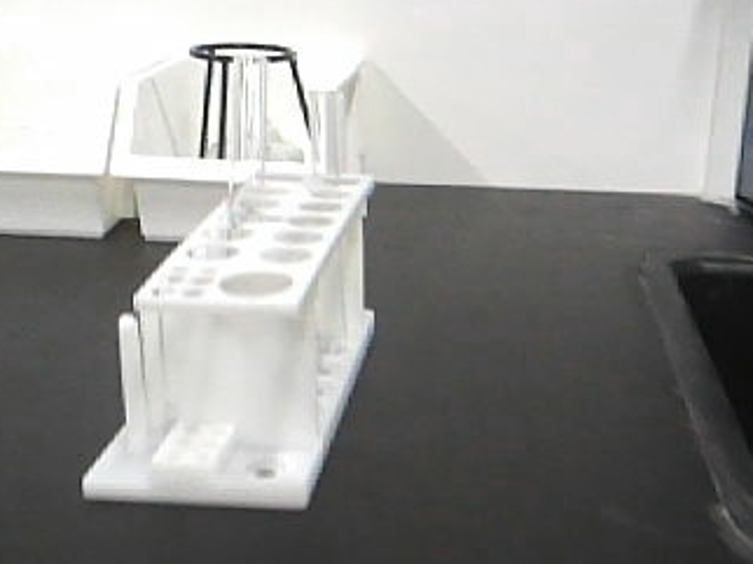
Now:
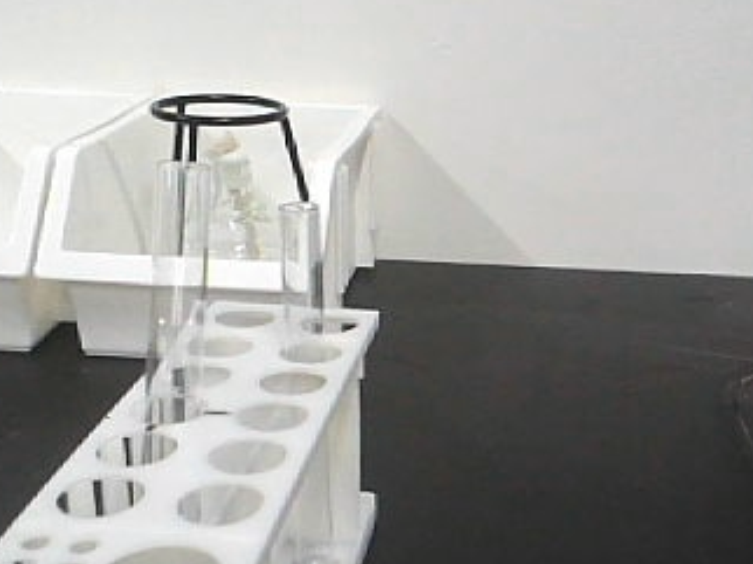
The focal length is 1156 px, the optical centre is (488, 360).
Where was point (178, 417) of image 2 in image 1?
[251, 221]
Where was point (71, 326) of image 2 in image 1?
[132, 220]
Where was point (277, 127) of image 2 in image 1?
[286, 67]
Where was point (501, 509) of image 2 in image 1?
[462, 325]
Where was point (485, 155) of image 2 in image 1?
[450, 95]
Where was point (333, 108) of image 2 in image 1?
[328, 57]
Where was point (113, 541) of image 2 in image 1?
[225, 269]
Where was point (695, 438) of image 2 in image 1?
[606, 289]
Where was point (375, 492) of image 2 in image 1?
[373, 312]
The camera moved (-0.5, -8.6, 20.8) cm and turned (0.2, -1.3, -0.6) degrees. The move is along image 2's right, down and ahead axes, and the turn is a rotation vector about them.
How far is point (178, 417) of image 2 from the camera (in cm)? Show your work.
Same point in image 1: (251, 221)
Lens distortion: small
Without the rotation = (251, 221) rotated by (-0.2, 1.3, 0.6) degrees = (280, 223)
Disparity in y = 223 − 417 = -194 px
Pixels from centre = 223 − 360 = -137 px
Depth = (focal length × move down − pixels from centre × move ahead) ÷ disparity = (1156 × (-8.6) − (-137) × 20.8) ÷ (-194) = (-9941.6 − (-2849.6)) ÷ (-194) = -7092 ÷ (-194) = 36.6 cm
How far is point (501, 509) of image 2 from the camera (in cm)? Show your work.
Same point in image 1: (462, 325)
Lens distortion: small
Without the rotation = (462, 325) rotated by (-0.2, 1.3, 0.6) degrees = (489, 329)
Disparity in y = 329 − 509 = -180 px
Pixels from centre = 329 − 360 = -31 px
Depth = (focal length × move down − pixels from centre × move ahead) ÷ disparity = (1156 × (-8.6) − (-31) × 20.8) ÷ (-180) = (-9941.6 − (-644.8)) ÷ (-180) = -9296.8 ÷ (-180) = 51.6 cm
